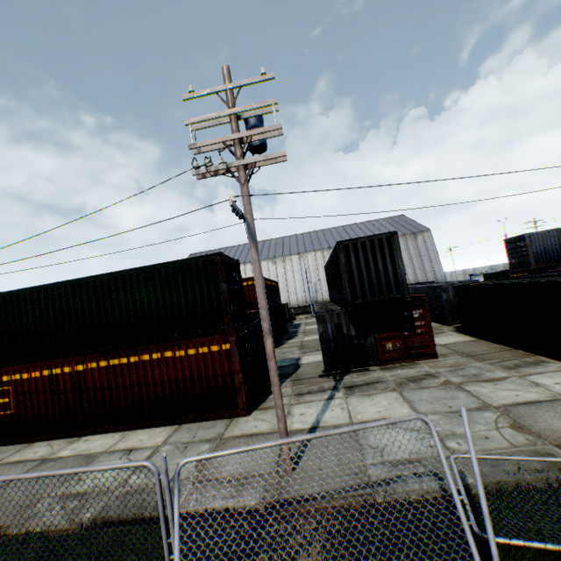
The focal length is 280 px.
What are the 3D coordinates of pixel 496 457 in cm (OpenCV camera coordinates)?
(440, 360, 571)

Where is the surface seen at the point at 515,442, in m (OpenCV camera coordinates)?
(5.20, 3.57, 6.20)

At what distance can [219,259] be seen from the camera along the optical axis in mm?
10297

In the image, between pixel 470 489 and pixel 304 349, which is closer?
pixel 470 489

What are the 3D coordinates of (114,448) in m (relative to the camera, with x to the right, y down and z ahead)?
(-5.44, 5.50, 9.19)

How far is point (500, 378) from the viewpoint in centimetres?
974

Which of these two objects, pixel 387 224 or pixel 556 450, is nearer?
pixel 556 450

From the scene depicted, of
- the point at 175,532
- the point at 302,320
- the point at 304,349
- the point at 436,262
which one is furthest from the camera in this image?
the point at 436,262

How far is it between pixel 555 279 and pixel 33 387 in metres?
21.6

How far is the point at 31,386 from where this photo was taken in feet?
36.2

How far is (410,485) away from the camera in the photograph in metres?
5.43

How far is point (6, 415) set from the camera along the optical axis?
36.4 ft

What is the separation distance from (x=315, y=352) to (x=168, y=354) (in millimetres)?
10641

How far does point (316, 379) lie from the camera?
12.9m

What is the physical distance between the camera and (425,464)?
19.6 feet

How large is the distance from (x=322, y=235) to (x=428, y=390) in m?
50.0

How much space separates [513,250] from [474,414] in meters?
24.0

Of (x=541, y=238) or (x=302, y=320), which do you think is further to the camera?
(x=302, y=320)

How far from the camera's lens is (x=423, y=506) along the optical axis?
4.97 metres

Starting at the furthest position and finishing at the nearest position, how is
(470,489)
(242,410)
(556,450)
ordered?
(242,410)
(556,450)
(470,489)

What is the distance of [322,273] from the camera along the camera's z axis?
1934 inches

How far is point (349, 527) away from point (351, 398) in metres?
5.60

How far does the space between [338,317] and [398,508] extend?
892 centimetres
